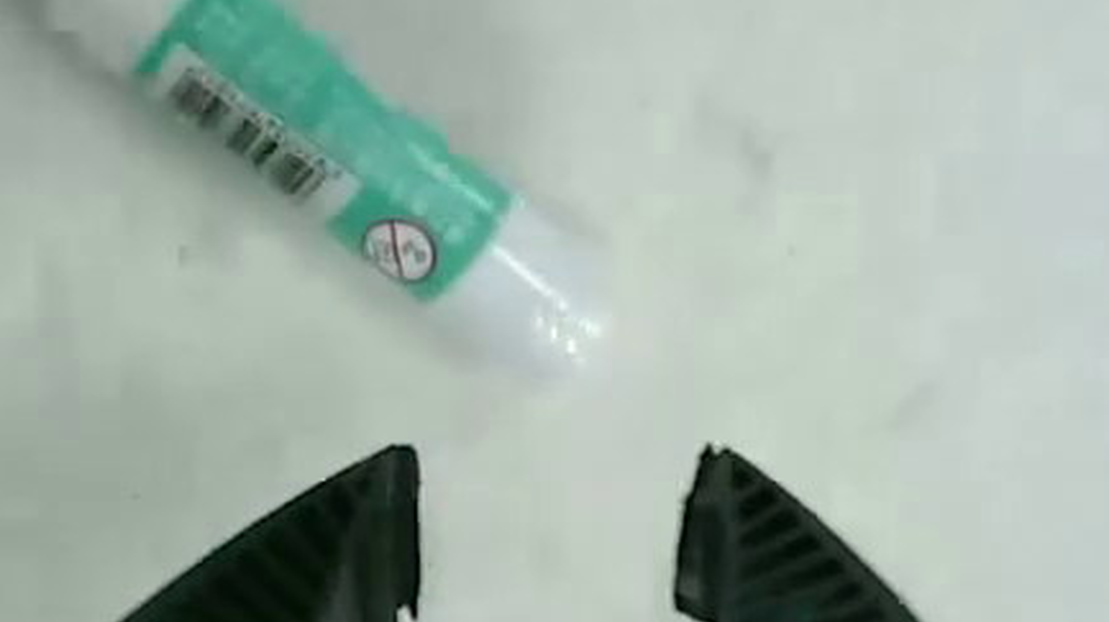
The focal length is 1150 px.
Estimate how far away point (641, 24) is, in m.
0.164
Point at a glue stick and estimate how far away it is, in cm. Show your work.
Position in the image: (160, 11)
Opposite edges: (293, 204), (376, 96)
Size in pixels = sqrt((376 - 293)^2 + (204 - 96)^2) = 136 px
True size: about 1.8 cm
Depth = focal length * true size / size in pixels = 1150 * 1.8 / 136 = 15.2 cm
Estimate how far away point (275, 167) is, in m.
0.153
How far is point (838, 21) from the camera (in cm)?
16.8
